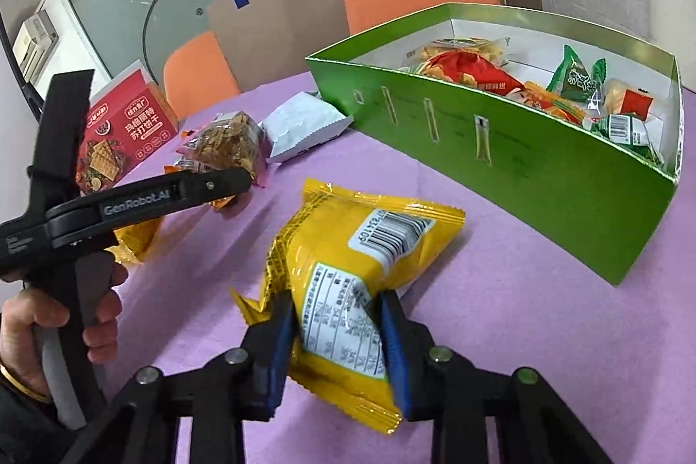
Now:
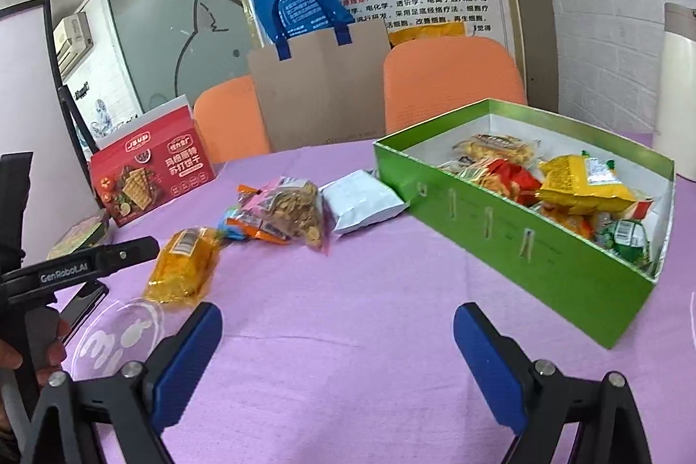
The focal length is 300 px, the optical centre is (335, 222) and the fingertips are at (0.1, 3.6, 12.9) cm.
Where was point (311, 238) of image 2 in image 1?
[247, 172]
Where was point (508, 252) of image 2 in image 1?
[466, 156]
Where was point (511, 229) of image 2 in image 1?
[460, 122]
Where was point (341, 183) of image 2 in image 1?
[280, 109]
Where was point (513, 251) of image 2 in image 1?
[469, 153]
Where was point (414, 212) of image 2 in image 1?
[360, 127]
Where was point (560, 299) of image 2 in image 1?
[541, 213]
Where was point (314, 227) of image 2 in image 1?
[245, 159]
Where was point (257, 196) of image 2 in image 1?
[187, 137]
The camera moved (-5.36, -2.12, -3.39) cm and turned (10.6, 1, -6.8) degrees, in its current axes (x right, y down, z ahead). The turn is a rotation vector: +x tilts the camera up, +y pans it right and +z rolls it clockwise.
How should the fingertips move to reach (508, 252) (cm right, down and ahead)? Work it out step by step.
Same point in image 1: (466, 156)
Lens distortion: too large to triangulate
Depth by eye ~ 18.8 cm
Right of the camera ~ 12.4 cm
Down from the camera ~ 2.1 cm
From the fingertips = (right, down, depth) - fingertips = (12.4, 2.1, 18.8) - (0.1, 3.6, 12.9) = (12.3, -1.5, 5.9) cm
Would closing now pinch that exact spot? no
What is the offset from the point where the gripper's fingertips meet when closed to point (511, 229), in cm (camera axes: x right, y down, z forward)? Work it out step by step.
Same point in image 1: (460, 122)
Lens distortion: too large to triangulate
Depth by eye ~ 17.5 cm
Right of the camera ~ 11.8 cm
Down from the camera ~ 0.4 cm
From the fingertips = (right, down, depth) - fingertips = (11.8, 0.4, 17.5) - (0.1, 3.6, 12.9) = (11.7, -3.2, 4.6) cm
Would closing now pinch that exact spot? no
